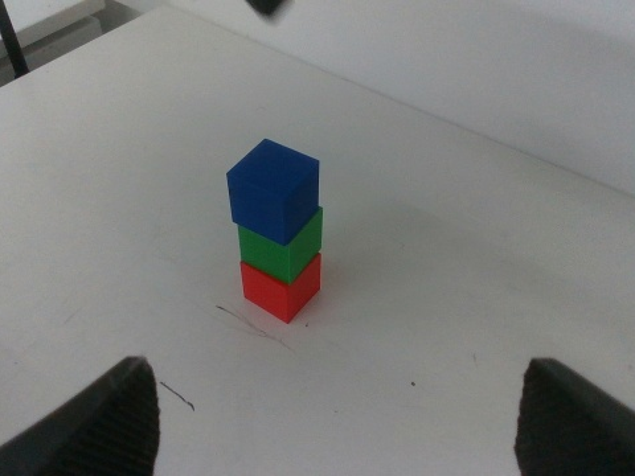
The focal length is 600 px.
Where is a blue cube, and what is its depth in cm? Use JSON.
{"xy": [273, 179], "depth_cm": 43.0}
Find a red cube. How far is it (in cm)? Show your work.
Position in the image: (281, 298)
Edge pixels: (245, 294), (320, 286)
Size in pixels = sqrt((320 - 245)^2 + (294 - 286)^2) = 75 px
Real size ≈ 6.8 cm
Depth = focal length * real size / size in pixels = 600 * 6.8 / 75 = 54.4 cm
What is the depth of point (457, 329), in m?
0.525
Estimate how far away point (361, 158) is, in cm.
68.6
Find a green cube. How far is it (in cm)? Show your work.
Position in the image: (278, 259)
Edge pixels: (243, 260), (320, 242)
Size in pixels = sqrt((320 - 243)^2 + (260 - 242)^2) = 79 px
Real size ≈ 6.6 cm
Depth = focal length * real size / size in pixels = 600 * 6.6 / 79 = 50.1 cm
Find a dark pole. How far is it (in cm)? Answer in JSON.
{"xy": [8, 39], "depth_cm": 83.3}
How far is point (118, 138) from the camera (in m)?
0.705
